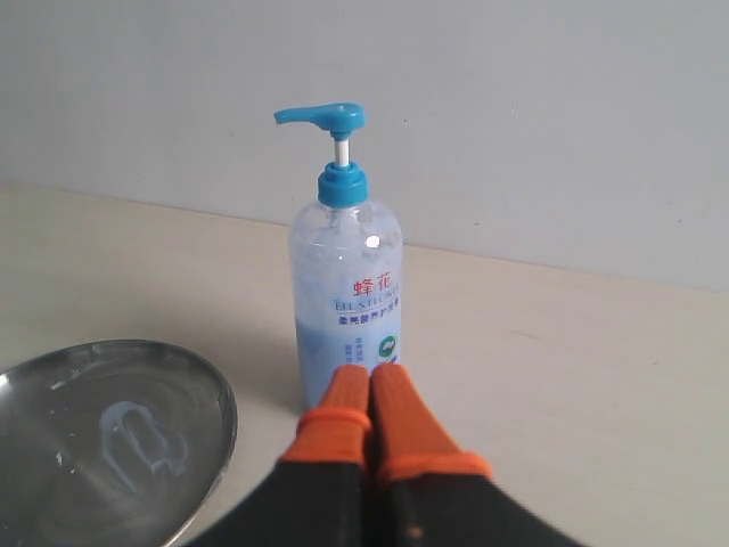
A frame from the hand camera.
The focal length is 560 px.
depth of the surface at column 641, row 393	0.50 m
the surface at column 227, row 245 depth from viewpoint	0.74 m
the surface at column 604, row 497 → the surface at column 723, row 97 length	0.37 m
farther target (the surface at column 723, row 97, the surface at column 604, row 497)	the surface at column 723, row 97
estimated depth of the surface at column 272, row 358	0.55 m
